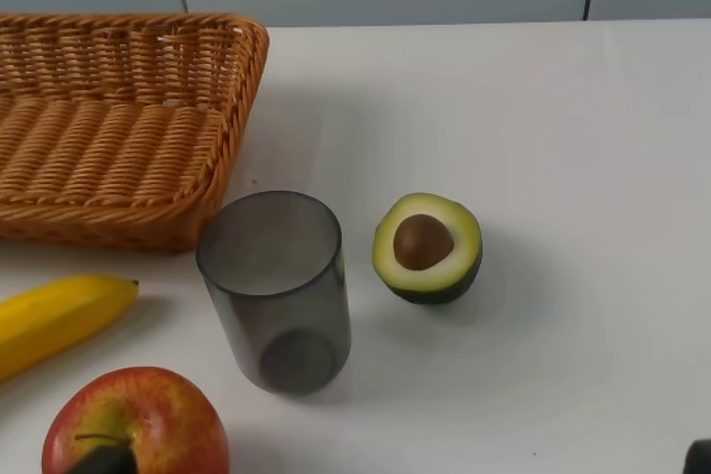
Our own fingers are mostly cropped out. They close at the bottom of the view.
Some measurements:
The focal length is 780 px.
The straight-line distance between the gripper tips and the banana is 36.8 centimeters.
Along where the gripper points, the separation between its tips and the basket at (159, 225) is 34.6 centimeters.
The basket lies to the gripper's left.
